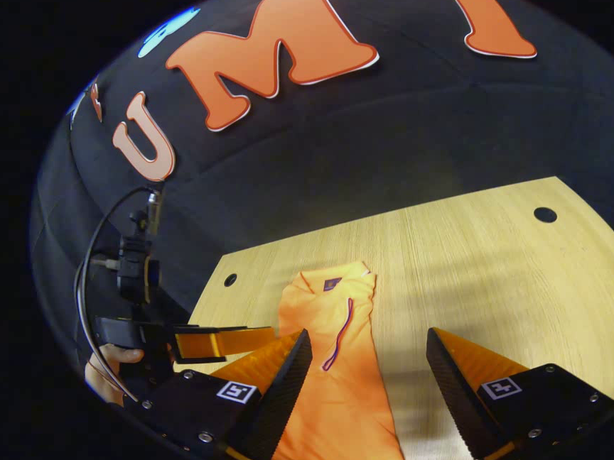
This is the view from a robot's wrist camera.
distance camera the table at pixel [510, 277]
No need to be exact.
246 millimetres
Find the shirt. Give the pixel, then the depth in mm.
[340, 391], 246 millimetres
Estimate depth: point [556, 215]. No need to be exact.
251 millimetres
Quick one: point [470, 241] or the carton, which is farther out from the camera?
No carton in view
